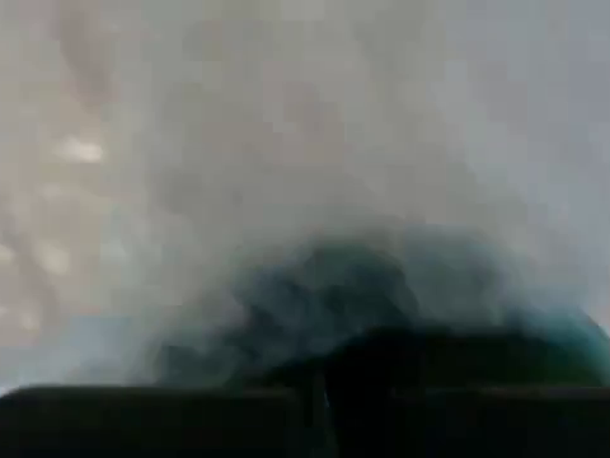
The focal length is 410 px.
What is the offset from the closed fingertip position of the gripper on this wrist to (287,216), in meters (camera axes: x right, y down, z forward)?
(-0.011, -0.023, 0.044)

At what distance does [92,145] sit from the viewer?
14.1 centimetres

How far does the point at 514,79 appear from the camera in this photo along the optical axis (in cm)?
16.0

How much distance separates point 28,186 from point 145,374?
81mm

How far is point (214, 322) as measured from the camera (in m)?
0.154

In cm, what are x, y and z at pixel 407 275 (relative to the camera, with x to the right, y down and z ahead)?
(4.0, 1.8, 16.3)

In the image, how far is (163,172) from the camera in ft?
0.478

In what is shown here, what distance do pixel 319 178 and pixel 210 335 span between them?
72 millimetres

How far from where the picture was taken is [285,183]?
15.2cm

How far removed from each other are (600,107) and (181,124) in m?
0.162

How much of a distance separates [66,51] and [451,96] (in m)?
0.139

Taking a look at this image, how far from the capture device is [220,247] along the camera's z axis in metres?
0.152

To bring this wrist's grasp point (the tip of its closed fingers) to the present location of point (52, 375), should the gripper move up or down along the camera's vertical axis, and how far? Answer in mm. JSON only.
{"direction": "down", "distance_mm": 36}

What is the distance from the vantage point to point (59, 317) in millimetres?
147

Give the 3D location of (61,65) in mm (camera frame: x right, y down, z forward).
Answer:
(-84, -56, 137)

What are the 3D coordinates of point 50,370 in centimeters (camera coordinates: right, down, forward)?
(-9.6, 5.3, 14.8)

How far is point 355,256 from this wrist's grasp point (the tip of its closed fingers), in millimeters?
52

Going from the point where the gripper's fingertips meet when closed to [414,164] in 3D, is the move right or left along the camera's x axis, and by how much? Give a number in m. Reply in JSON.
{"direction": "right", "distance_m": 0.037}

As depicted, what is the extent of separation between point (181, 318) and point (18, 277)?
0.197ft

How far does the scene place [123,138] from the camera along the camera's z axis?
0.142m

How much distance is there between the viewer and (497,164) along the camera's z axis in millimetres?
163

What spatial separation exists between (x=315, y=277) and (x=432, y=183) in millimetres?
57
